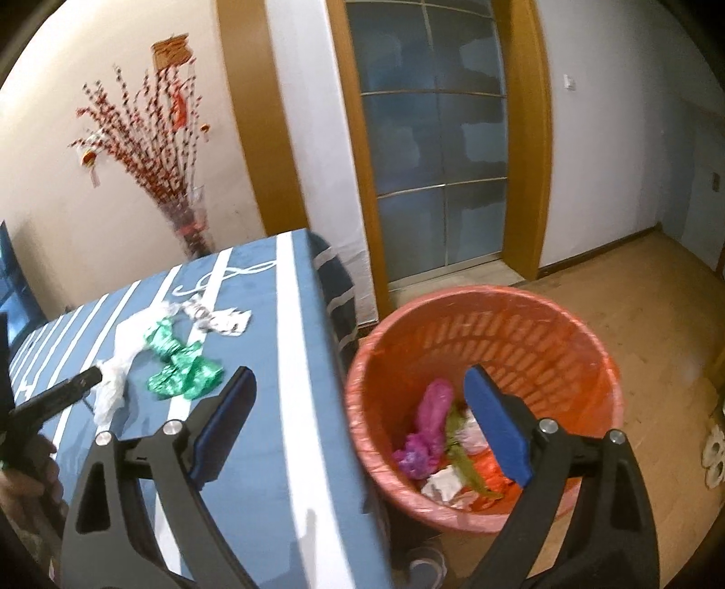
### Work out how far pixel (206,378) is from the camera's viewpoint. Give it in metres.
Roughly 0.243 metres.

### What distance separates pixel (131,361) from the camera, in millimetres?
Roughly 288 millimetres.

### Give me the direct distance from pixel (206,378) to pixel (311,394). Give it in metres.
Roughly 0.115 metres.

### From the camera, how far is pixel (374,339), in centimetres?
Roughly 28.6 centimetres.

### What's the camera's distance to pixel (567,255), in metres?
Roughly 1.493 metres.

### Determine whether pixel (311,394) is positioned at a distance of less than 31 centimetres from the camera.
Yes.

